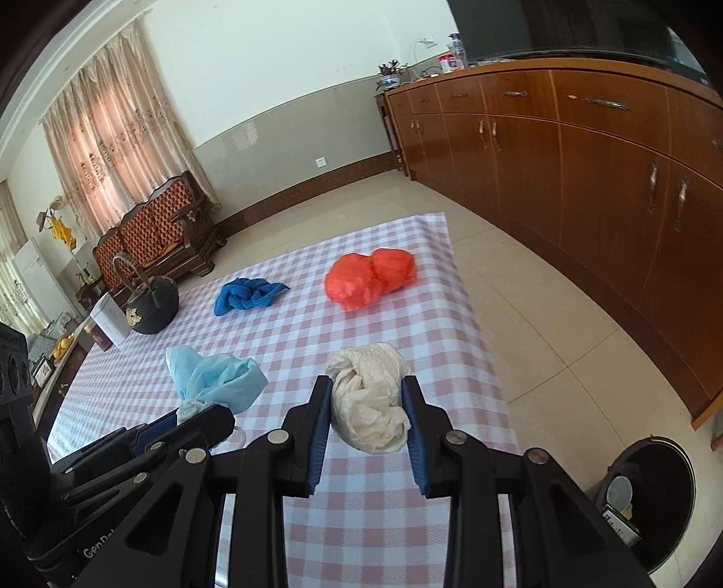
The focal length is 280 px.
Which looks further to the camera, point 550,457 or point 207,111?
point 207,111

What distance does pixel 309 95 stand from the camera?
1.849 m

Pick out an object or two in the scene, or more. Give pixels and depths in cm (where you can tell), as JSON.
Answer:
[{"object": "black bin", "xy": [651, 493]}, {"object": "cream wad", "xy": [368, 398], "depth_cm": 9.9}, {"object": "checked table", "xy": [280, 344], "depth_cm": 32.2}, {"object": "orange bag", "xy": [371, 278], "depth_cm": 29.1}]

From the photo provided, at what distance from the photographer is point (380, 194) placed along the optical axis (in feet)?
6.497

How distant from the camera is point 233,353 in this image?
0.340m

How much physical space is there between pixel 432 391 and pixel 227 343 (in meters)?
0.292

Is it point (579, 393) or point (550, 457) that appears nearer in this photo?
point (550, 457)

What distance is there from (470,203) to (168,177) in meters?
2.640

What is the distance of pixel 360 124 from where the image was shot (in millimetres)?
2106

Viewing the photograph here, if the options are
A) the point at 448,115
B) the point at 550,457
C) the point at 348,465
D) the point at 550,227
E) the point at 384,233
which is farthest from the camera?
the point at 448,115

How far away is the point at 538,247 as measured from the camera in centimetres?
92.8

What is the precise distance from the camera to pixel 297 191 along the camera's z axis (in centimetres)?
239.4

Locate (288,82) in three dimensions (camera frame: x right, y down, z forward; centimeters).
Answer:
(-65.9, -199.9, 173.9)

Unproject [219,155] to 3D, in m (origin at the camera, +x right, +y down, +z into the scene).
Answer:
(-1.330, -1.428, 1.996)

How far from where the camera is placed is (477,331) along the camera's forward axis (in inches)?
10.90

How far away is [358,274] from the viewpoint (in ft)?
0.958

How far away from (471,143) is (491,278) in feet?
2.115

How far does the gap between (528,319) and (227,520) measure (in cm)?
88.6
